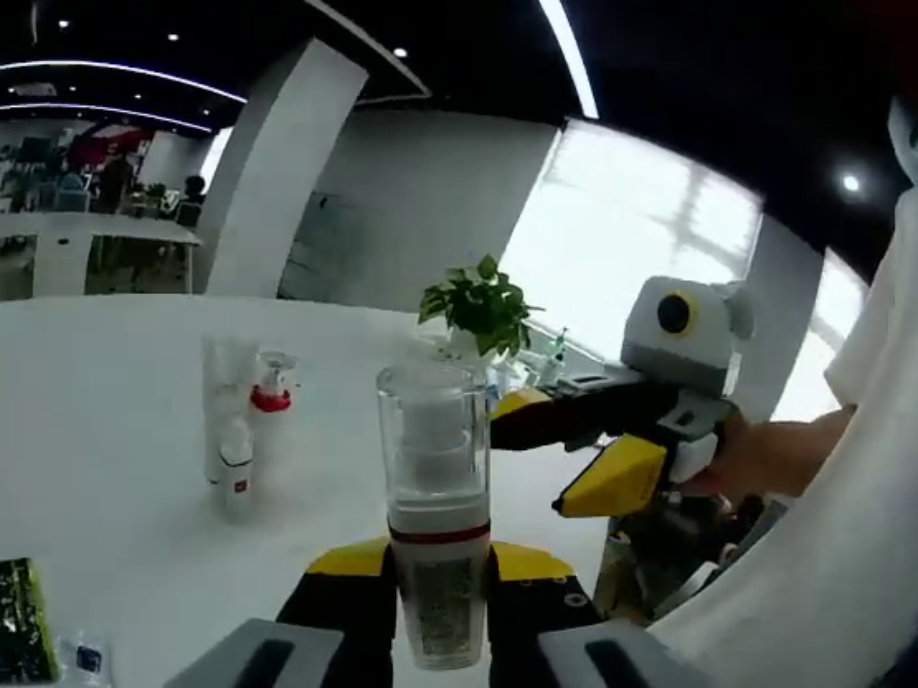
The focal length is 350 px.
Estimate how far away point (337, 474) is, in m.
0.447
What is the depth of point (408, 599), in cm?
9.3
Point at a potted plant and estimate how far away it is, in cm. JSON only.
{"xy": [482, 306], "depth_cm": 104.7}
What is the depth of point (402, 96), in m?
2.562
